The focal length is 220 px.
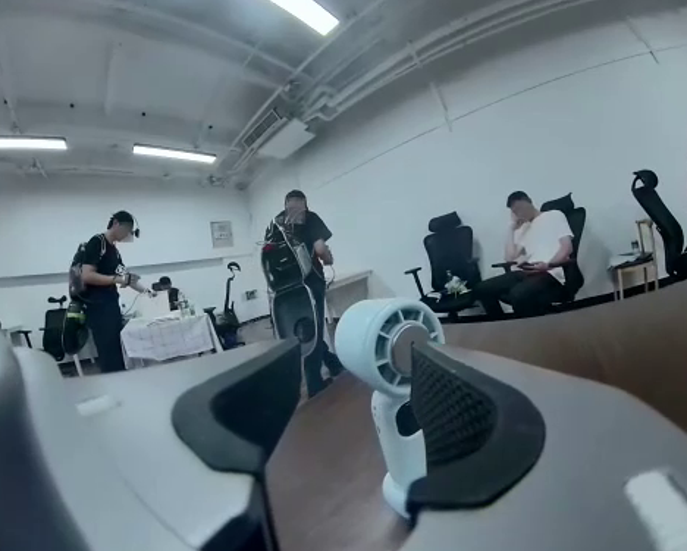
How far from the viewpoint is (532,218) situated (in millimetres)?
1387

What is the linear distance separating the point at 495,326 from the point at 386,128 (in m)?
2.70

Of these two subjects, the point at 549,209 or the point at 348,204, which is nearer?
the point at 549,209

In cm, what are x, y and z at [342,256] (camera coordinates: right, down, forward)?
(-1.2, -26.7, 314.1)

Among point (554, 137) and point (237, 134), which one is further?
point (237, 134)

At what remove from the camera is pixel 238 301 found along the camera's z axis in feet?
14.80

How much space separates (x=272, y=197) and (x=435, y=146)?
3.18 m

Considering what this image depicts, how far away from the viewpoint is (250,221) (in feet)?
15.51

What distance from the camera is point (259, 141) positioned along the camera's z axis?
2.78 metres

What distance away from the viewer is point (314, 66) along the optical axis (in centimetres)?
206.8

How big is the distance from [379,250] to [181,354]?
2243 mm

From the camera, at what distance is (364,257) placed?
2.90 meters

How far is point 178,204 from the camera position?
141.31 inches

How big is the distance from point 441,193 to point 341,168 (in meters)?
1.50

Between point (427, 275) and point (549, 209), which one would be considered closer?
point (549, 209)

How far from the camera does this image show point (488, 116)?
5.134 feet

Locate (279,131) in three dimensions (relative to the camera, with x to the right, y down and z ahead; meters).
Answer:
(-0.915, -1.933, 2.597)

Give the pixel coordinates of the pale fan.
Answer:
[386, 343]
